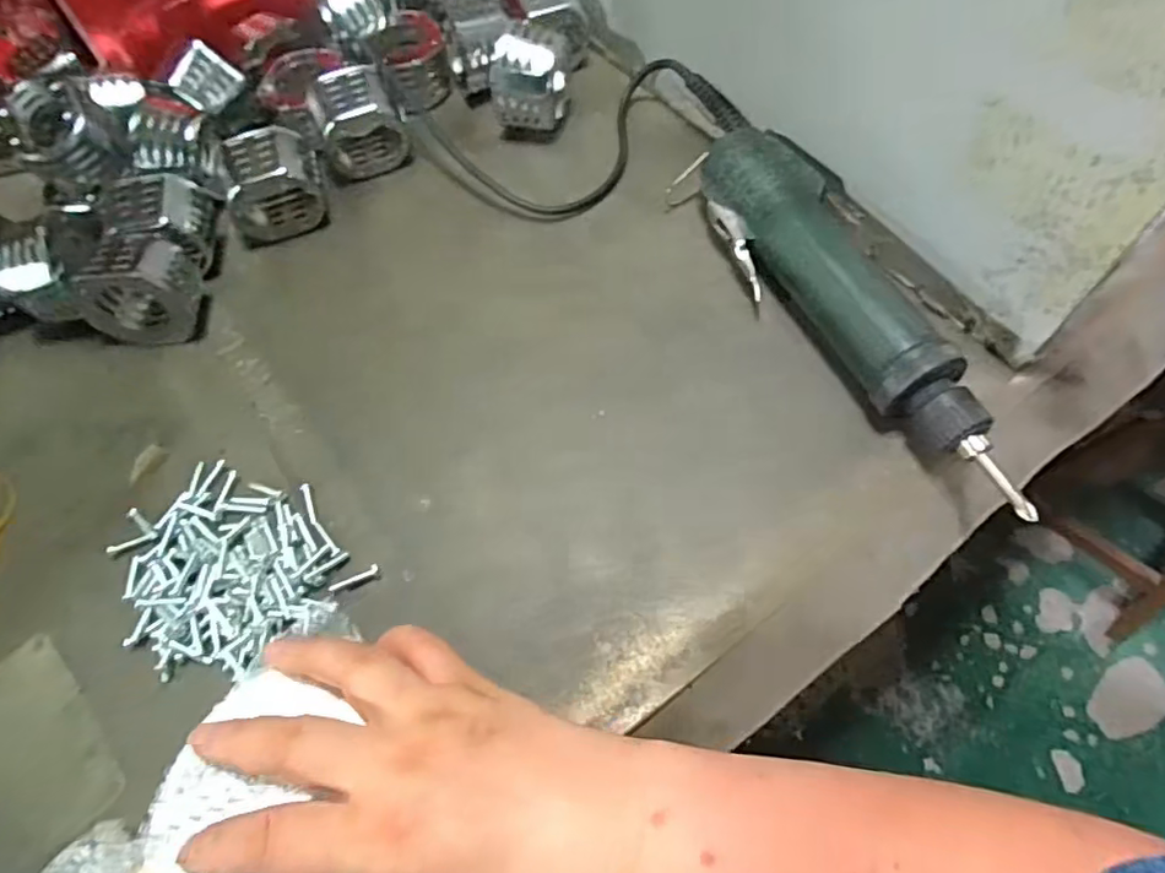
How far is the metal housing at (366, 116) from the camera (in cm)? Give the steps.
Edge pixels: (342, 66), (380, 177)
Actual size: about 7.3 cm
Apparent size = sqrt((380 - 342)^2 + (177 - 66)^2) = 117 px
Focal length: about 700 px
Distance from the camera = focal length * actual size / apparent size = 700 * 7.3 / 117 = 43.7 cm
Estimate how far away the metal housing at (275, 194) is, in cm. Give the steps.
Edge pixels: (275, 125), (275, 244)
Actual size: about 7.1 cm
Apparent size = 244 - 125 = 119 px
Distance from the camera = focal length * actual size / apparent size = 700 * 7.1 / 119 = 41.8 cm
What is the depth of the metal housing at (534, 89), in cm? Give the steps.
Edge pixels: (529, 25), (529, 140)
Actual size: about 7.2 cm
Apparent size = 140 - 25 = 115 px
Distance from the camera = focal length * actual size / apparent size = 700 * 7.2 / 115 = 43.8 cm
